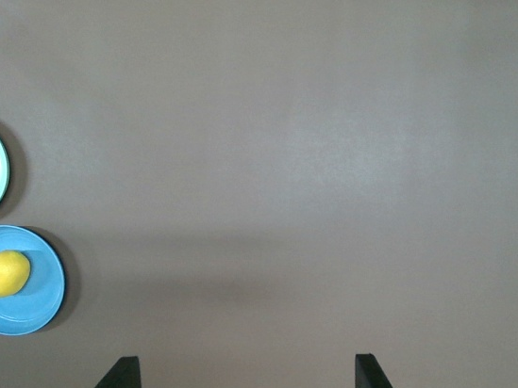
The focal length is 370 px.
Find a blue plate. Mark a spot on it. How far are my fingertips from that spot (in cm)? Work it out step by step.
Where the fingertips would meet: pixel (249, 360), depth ≈ 16.4 cm
Blue plate: pixel (22, 313), depth ≈ 66.6 cm
Forward = object depth − fingertip depth = 66.6 − 16.4 = 50.2 cm
Right of the fingertips ≈ -45.1 cm
Down from the fingertips ≈ 9.8 cm
Straight-line distance = √(forward² + right² + down²) = √(50.2² + (-45.1)² + 9.8²) = 68.2 cm
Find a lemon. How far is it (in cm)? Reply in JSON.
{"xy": [5, 273], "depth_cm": 60.9}
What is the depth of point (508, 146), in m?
0.60
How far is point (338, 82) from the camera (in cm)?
60.1
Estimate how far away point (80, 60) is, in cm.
61.7
